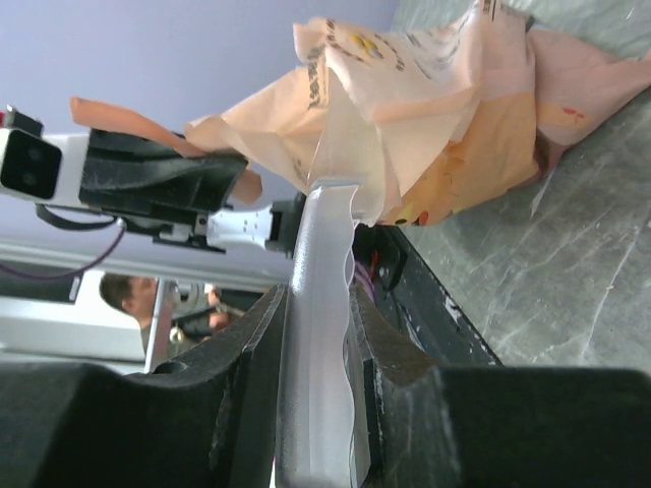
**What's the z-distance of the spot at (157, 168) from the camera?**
28.1cm

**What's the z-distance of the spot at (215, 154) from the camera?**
27.0cm

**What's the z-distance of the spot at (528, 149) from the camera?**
25.0cm

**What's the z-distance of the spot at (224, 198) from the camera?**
31.0cm

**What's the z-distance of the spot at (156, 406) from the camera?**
4.5cm

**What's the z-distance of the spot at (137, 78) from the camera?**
68.9cm

